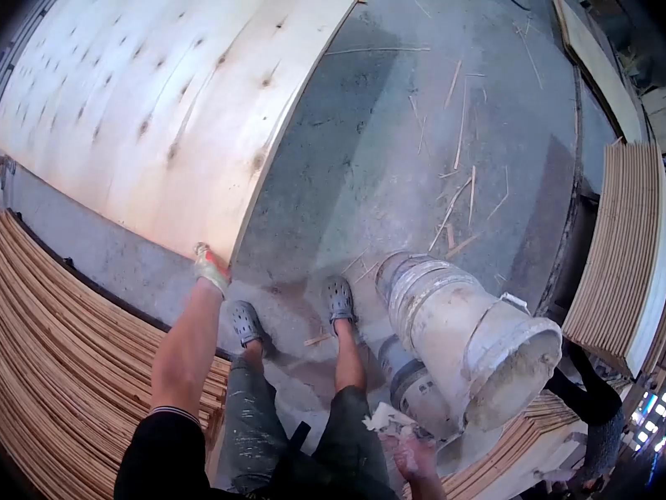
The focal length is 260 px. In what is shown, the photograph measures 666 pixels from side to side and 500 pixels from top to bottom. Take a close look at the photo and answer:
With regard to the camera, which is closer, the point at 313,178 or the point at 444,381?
the point at 444,381

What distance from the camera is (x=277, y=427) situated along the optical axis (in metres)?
0.525

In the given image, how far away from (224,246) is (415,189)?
0.833 m

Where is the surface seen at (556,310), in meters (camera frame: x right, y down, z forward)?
(1.513, 0.412, 1.189)

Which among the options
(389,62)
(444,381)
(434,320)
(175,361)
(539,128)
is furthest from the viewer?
(539,128)

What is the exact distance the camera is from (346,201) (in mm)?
1052

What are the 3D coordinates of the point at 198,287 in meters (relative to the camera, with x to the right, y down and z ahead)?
(-0.276, 0.076, 0.469)

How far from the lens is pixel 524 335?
35.0 centimetres

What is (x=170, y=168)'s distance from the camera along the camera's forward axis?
554mm

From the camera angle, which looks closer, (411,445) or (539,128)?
(411,445)

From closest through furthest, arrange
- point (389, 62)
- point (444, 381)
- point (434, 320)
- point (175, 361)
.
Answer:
point (175, 361)
point (444, 381)
point (434, 320)
point (389, 62)

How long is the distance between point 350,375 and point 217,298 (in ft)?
1.827

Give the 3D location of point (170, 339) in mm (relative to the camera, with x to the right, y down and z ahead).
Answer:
(-276, 151, 351)

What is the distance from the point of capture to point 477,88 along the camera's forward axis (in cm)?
99.2

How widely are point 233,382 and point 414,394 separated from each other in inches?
24.71

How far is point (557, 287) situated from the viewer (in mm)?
1197

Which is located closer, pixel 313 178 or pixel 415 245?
pixel 313 178

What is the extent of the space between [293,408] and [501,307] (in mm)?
1190

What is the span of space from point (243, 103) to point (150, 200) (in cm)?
36.0

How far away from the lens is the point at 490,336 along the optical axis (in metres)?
0.409

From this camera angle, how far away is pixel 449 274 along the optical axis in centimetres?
69.3

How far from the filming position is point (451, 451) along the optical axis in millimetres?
663

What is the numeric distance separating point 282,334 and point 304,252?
0.403 metres
